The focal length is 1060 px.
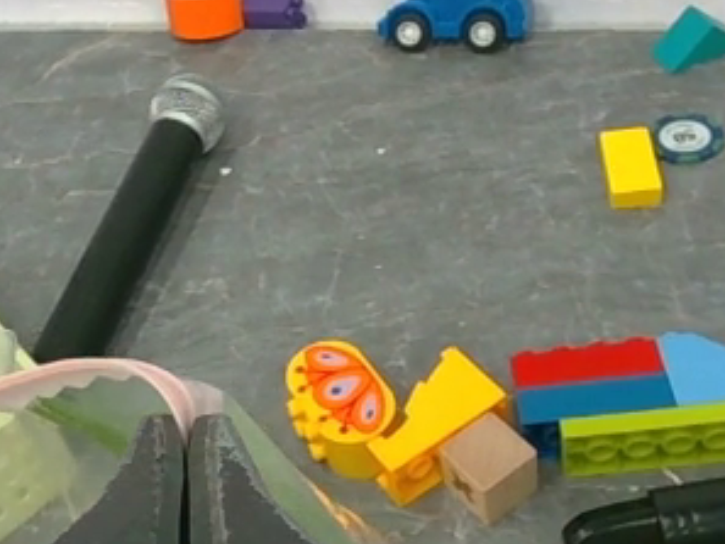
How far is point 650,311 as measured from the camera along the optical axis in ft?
1.781

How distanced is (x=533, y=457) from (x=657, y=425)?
5.2 cm

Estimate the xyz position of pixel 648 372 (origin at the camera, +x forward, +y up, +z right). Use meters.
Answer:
(0.479, -0.044, 0.121)

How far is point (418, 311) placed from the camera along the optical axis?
1.848 feet

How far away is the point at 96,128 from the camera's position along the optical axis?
0.720 metres

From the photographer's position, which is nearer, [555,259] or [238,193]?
[555,259]

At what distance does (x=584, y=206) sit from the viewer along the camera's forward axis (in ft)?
1.962

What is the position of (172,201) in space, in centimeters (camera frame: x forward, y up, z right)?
(62.3, 4.2, -11.5)

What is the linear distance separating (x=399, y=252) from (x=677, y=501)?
214 mm

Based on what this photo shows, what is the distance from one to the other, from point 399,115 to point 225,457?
56.7 centimetres

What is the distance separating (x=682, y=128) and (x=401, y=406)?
248 millimetres

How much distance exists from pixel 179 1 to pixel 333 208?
0.234 meters

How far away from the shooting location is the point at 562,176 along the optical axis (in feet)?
2.023

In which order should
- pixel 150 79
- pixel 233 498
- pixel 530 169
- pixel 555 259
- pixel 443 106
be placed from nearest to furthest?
pixel 233 498 → pixel 555 259 → pixel 530 169 → pixel 443 106 → pixel 150 79

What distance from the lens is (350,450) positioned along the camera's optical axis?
0.478m

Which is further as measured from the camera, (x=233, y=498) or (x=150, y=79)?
(x=150, y=79)

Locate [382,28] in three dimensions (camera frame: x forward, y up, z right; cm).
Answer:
(72.1, 16.2, 1.0)

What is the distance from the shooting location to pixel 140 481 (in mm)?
111

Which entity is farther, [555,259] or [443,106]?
[443,106]

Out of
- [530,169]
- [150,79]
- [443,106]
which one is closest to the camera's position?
[530,169]

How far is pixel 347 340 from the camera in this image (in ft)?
1.824

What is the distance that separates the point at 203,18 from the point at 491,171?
261 millimetres

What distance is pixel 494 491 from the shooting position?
457 millimetres
